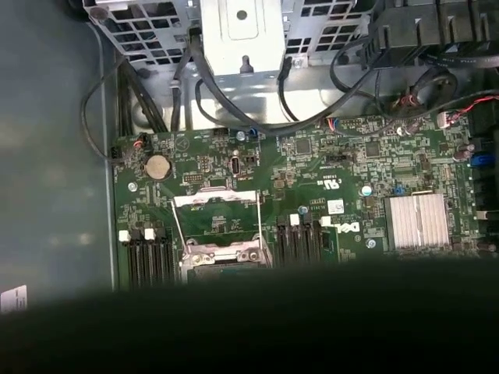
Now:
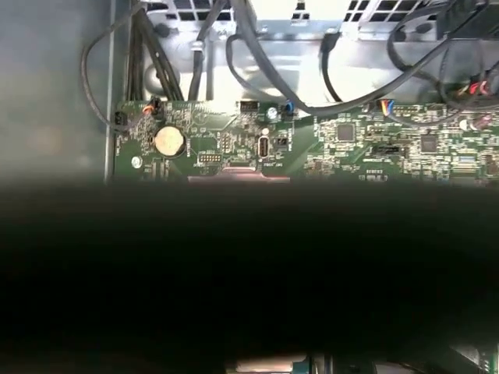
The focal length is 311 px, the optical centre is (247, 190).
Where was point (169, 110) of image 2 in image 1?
[155, 141]
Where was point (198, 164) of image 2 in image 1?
[183, 183]
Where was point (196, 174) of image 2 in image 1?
[182, 192]
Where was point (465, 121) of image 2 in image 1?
[400, 128]
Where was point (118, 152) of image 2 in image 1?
[116, 179]
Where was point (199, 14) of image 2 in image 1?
[173, 59]
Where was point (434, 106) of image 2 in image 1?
[374, 118]
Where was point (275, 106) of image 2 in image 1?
[243, 130]
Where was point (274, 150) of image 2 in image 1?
[245, 167]
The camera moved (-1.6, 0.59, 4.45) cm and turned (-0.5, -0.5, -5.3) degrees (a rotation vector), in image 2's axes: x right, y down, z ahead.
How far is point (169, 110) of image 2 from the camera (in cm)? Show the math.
Match in image 1: (155, 141)
Lens distortion: small
With the camera's turn undone = (155, 141) rotated by (0.5, 0.5, 5.3) degrees = (163, 130)
Parallax in y = 130 − 110 = 20 px
Pixels from centre = 130 − 190 = -60 px
Depth = (focal length × move down − pixels from centre × move ahead) ÷ parallax = (311 × 0.59 − (-60) × 4.45) ÷ 20 = (183.49 − (-267)) ÷ 20 = 450.49 ÷ 20 = 22.5 cm
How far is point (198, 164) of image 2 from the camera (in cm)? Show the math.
Match in image 1: (183, 183)
Lens distortion: small
With the camera's turn undone = (183, 183) rotated by (0.5, 0.5, 5.3) degrees = (187, 175)
Parallax in x = 187 − 198 = -11 px
Pixels from centre = 187 − 247 = -60 px
Depth = (focal length × move right − pixels from centre × move ahead) ÷ parallax = (311 × (-1.6) − (-60) × 4.45) ÷ (-11) = (-497.6 − (-267)) ÷ (-11) = -230.6 ÷ (-11) = 21.0 cm
